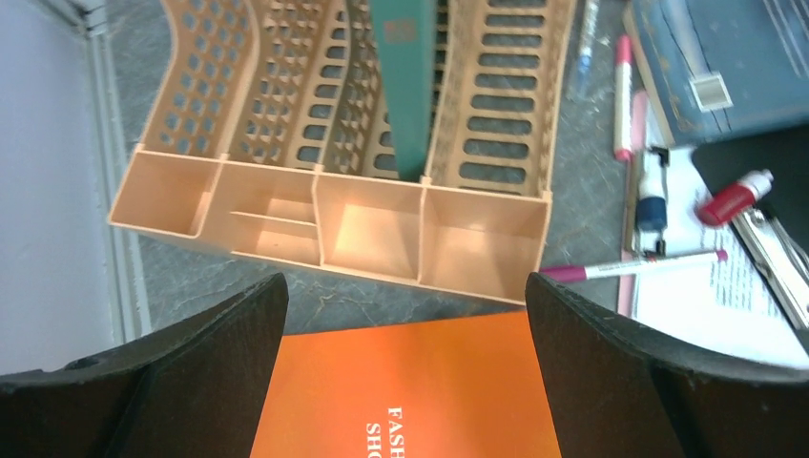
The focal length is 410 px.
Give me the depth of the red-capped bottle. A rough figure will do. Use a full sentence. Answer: Looking through the camera, the red-capped bottle is about 0.31m away.
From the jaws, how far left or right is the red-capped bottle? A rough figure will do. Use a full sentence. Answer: The lateral offset of the red-capped bottle from the gripper fingertips is 0.26m to the right.
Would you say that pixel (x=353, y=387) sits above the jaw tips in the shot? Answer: No.
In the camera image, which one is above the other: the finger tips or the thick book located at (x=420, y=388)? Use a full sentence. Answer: The finger tips appear above the thick book located at (x=420, y=388) in the camera image.
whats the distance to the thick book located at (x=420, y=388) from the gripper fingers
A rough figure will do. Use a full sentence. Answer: The separation between the fingertips and the thick book located at (x=420, y=388) measures 0.17m.
